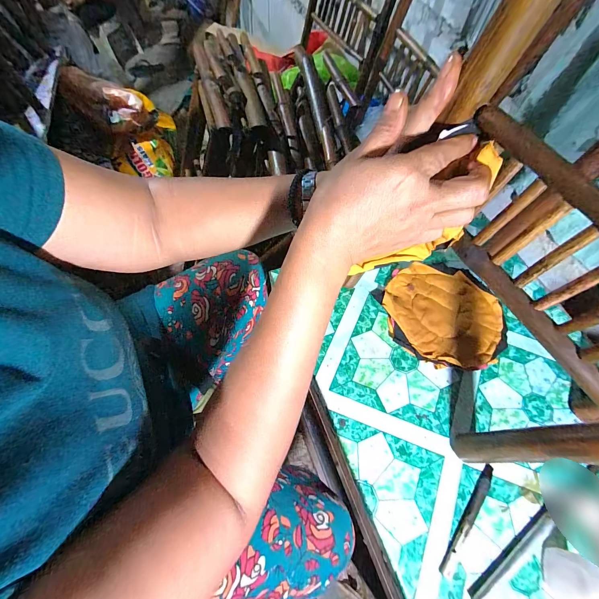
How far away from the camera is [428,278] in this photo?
17.93 inches

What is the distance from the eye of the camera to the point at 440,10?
1.888 feet

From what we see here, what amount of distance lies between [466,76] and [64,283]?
1.116 ft

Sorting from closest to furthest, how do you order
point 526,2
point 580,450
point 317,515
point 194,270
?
point 526,2 → point 580,450 → point 317,515 → point 194,270

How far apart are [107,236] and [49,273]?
0.198 feet

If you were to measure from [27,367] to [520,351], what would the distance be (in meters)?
0.551

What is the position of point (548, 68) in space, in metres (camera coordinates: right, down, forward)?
(0.374, -0.348, 0.433)

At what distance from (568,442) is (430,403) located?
0.155 metres

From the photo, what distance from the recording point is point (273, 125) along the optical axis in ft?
1.883

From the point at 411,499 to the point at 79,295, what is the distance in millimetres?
404

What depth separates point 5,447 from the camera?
149 millimetres

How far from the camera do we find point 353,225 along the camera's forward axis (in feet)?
0.696

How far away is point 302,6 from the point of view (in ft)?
3.400

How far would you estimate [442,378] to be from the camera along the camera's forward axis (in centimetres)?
39.8

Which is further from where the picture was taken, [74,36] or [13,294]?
[74,36]

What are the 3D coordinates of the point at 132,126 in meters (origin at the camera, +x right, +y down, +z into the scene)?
(-0.651, -0.676, 1.124)

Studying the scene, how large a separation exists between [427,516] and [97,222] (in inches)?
18.24

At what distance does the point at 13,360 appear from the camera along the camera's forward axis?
173 millimetres

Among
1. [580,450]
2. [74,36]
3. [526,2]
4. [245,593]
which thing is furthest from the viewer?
[74,36]

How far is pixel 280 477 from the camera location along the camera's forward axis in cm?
45.7

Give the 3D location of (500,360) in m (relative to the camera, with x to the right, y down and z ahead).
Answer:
(0.290, 0.087, 0.414)

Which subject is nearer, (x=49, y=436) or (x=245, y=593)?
(x=49, y=436)

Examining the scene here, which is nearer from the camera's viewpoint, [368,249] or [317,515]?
[368,249]
